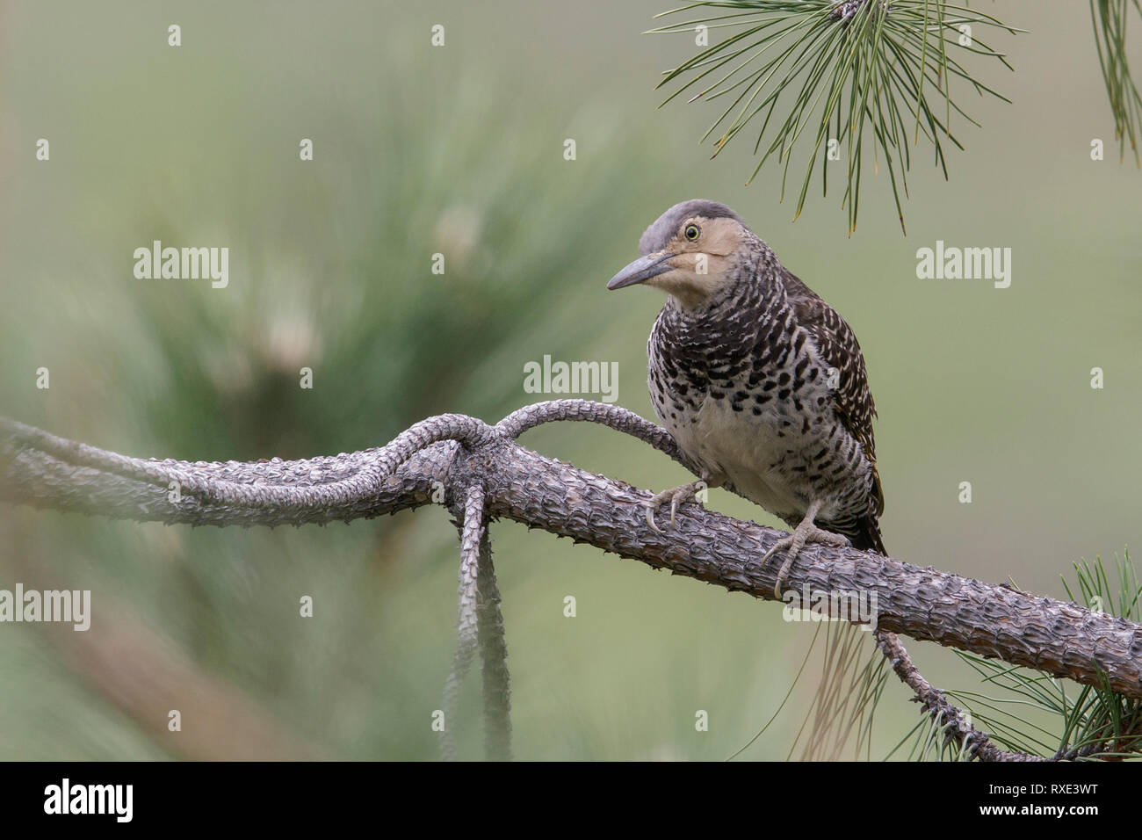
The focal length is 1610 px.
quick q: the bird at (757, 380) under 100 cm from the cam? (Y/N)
Y

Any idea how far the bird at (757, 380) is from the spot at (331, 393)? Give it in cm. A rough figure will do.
22 cm

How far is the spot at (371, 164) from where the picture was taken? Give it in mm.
670 mm

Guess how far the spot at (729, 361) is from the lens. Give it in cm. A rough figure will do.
75 cm

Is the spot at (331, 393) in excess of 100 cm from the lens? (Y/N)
N

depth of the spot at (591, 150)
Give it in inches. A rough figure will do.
27 in

